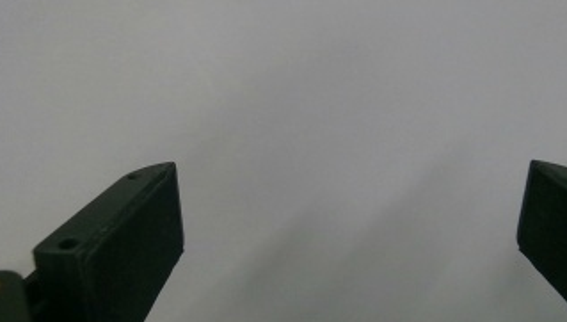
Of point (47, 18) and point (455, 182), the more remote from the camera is point (47, 18).
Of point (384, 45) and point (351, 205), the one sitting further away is point (384, 45).
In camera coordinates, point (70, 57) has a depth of 20 cm.
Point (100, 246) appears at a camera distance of 6 cm.
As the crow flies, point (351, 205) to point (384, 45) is 7 cm.
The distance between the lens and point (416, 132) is 14 cm.
